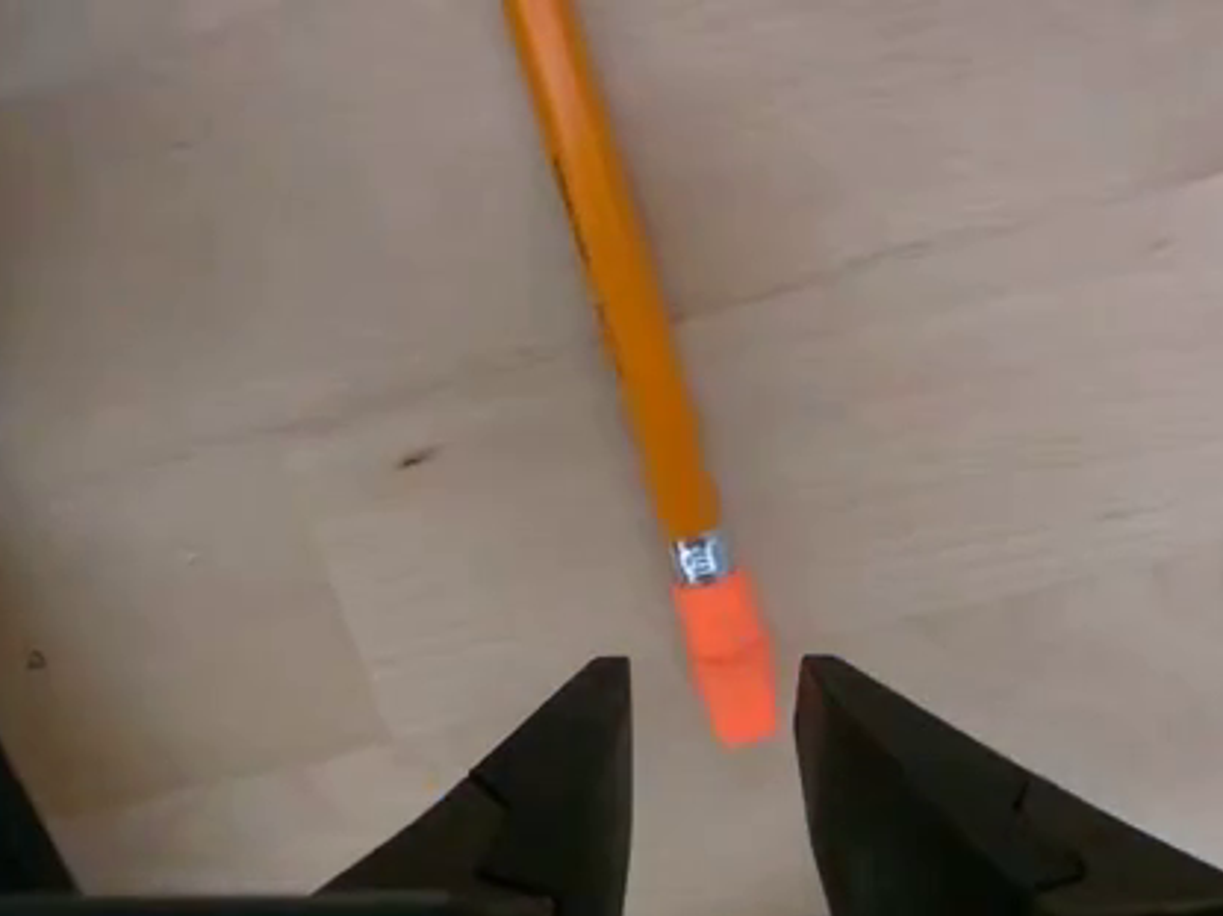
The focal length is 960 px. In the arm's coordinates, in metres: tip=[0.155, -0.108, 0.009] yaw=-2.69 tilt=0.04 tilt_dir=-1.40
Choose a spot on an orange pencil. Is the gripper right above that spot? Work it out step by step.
Orange pencil: pixel (723, 634)
Going straight down, the gripper lands at: (693, 642)
Error right in the picture ≈ 0.004 m
Error up in the picture ≈ 0.001 m
Picture right, in the arm's axes = (cos(yaw), sin(yaw)) = (cos(-2.69), sin(-2.69)) = (-0.900, -0.436)
Picture up, in the arm's axes = (-sin(yaw), cos(yaw)) = (0.436, -0.900)
Move = error right * picture right + error up * picture up = 0.004 * (-0.900, -0.436) + 0.001 * (0.436, -0.900) = (-0.003, -0.003) m
Target = tip + move = (0.155, -0.108) + (-0.003, -0.003) = (0.152, -0.111) m
Distance to move = sqrt((-0.003)^2 + (-0.003)^2) = 0.004 m
Lined up (within 0.02 m)? 0.004 < 0.02, so yes
